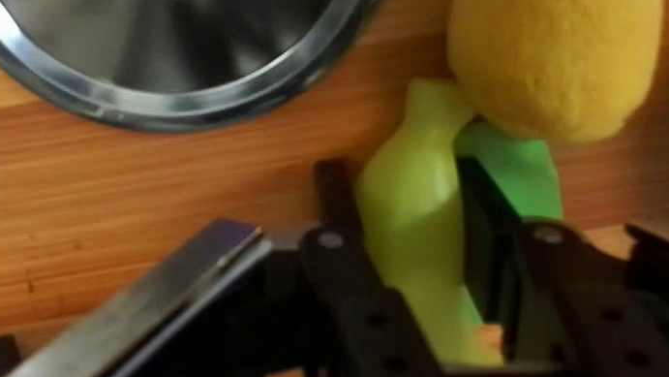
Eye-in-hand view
quick q: the yellow-green banana near (418, 208) under 330 millimeters from the cam? Reply YES or NO.
YES

The point at (296, 283) and the point at (301, 44): which of them is farther from the lens?
point at (301, 44)

Find the depth of the point at (135, 345). (in mm) Leave out the unit.
98

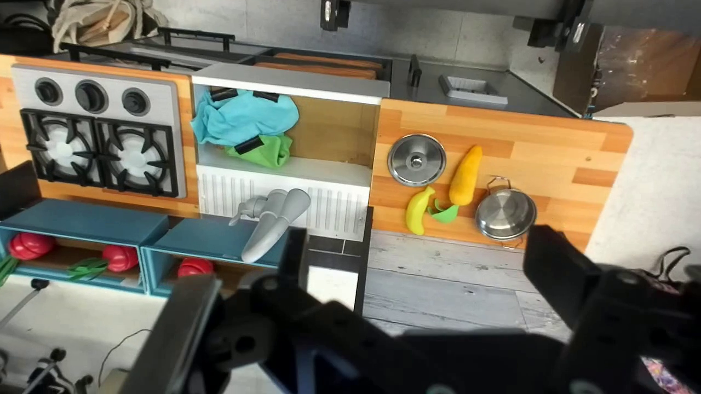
quick q: the silver pot near (506, 213) under 2000 millimeters from the cam? Reply YES or NO.
YES

The yellow banana near (418, 210) and the point at (649, 58): which of them is farther from the lens?
point at (649, 58)

Find the depth of the point at (153, 19). (in mm) Leave out the unit.
1227

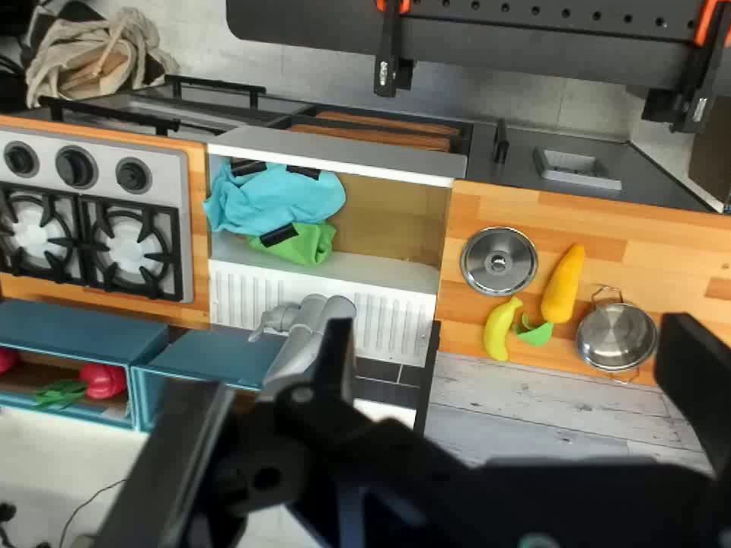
quick q: the upright panel near (527, 396) under 400 millimeters from the cam? Reply YES or NO.
NO

The sink near (394, 217) and the silver pot near (616, 335): which of them is farther from the lens?
sink

Find the depth of the long yellow toy near (563, 290). (in mm) Leave out the unit.
674

